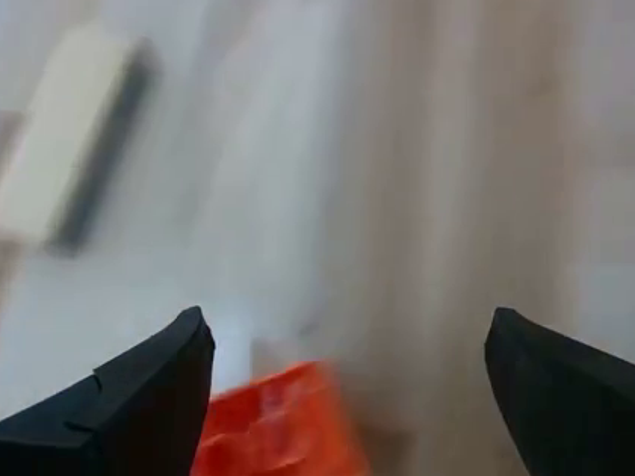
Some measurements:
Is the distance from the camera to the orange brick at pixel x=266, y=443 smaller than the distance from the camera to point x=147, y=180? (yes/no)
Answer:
Yes.
